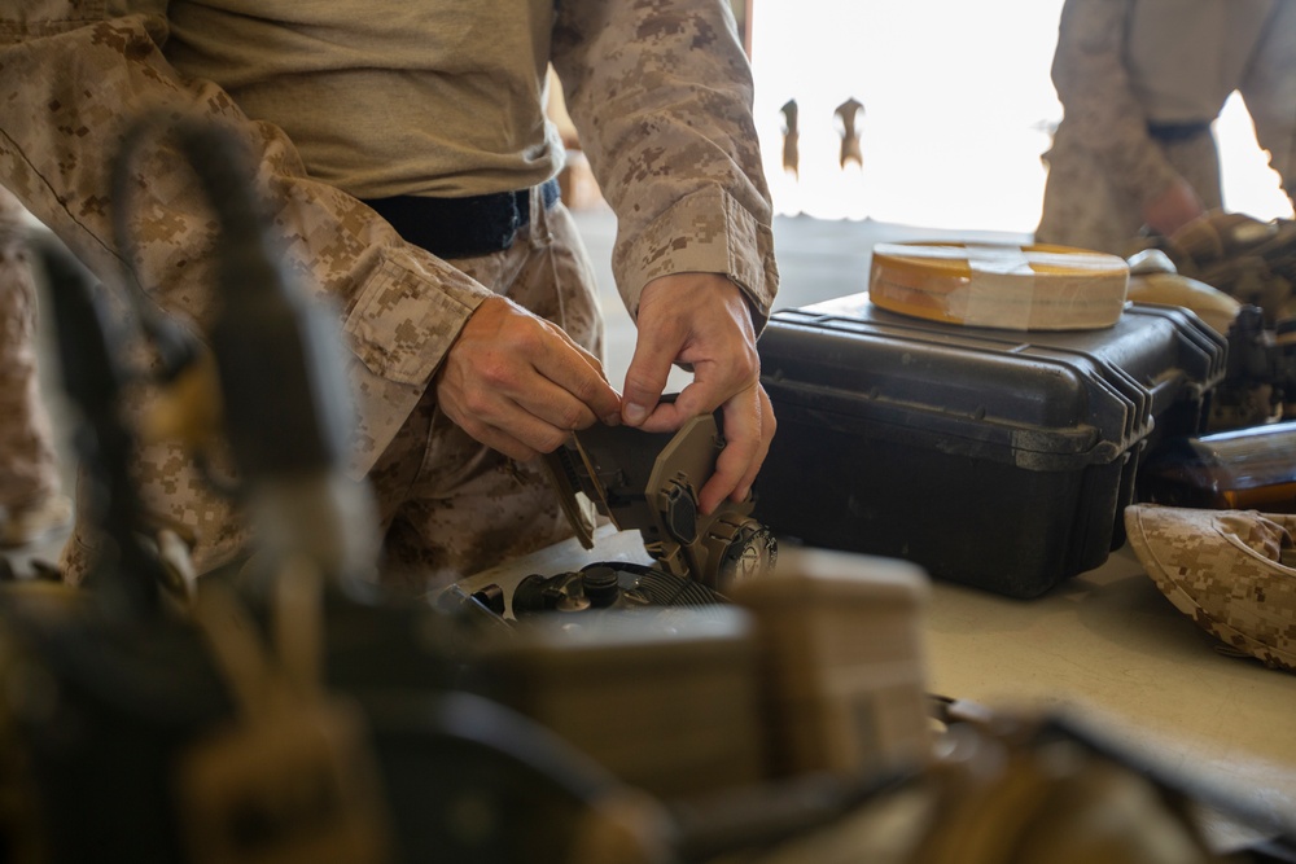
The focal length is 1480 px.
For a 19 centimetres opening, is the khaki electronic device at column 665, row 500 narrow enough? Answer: Yes.
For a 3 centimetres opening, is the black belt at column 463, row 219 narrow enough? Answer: No.
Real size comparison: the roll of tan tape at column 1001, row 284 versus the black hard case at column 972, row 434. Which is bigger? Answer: The black hard case.
